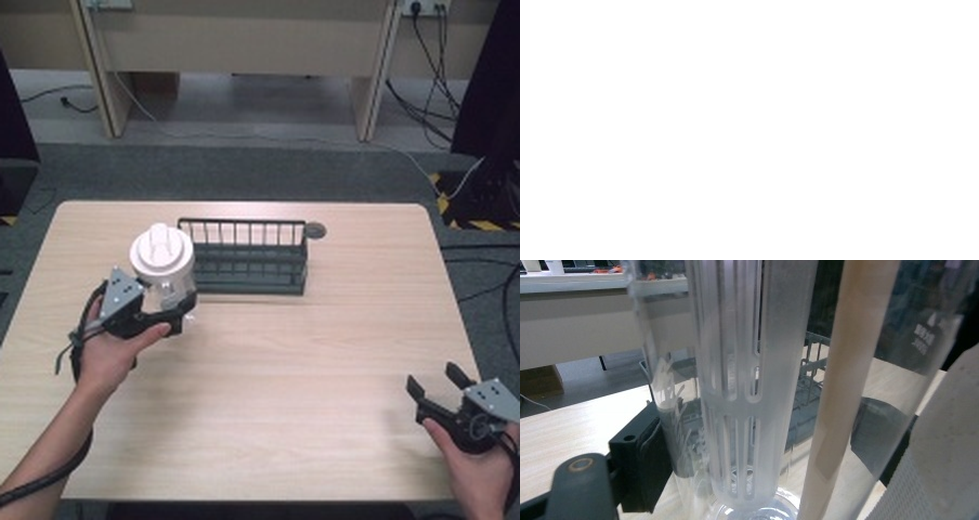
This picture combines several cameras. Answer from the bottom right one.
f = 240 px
1. How far from the camera would you say the light wooden table at (567,423) is? A rough figure will do.
0.31 meters
2. Is it more than 0.55 meters from the camera to the spot at pixel (528,366)? Answer yes or no.
yes
3. When you look at this photo, can you tell me which of the two, the beige desk at (575,320) or the spot at pixel (529,418), is positioned farther away from the camera that took it?
the beige desk at (575,320)
4. How far away from the viewer does the spot at pixel (636,434) sit? A rough figure will do.
0.07 meters
5. Could you check which is nearer to the camera, the spot at pixel (555,377) or the spot at pixel (610,402)?
the spot at pixel (610,402)
6. Depth check: which is nearer the camera, the spot at pixel (550,272) or the spot at pixel (578,383)?
the spot at pixel (550,272)
7. The spot at pixel (578,383) to the spot at pixel (555,377), how far? A rough figure will do.
0.17 meters
